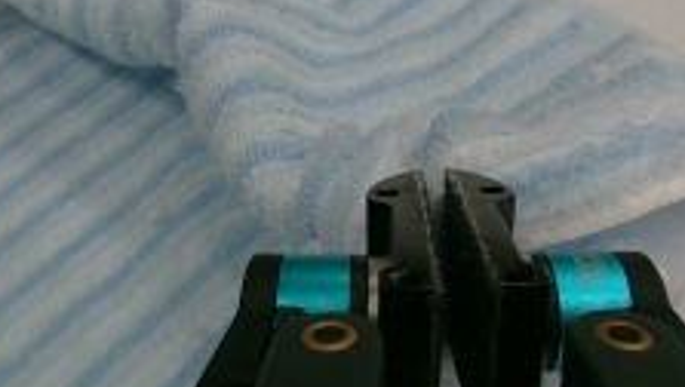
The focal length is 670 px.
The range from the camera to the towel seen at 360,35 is 20.4 cm.
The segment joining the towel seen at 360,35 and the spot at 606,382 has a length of 15.8 cm.
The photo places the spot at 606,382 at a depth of 6.3 cm.
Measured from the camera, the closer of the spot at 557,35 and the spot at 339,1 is the spot at 557,35.
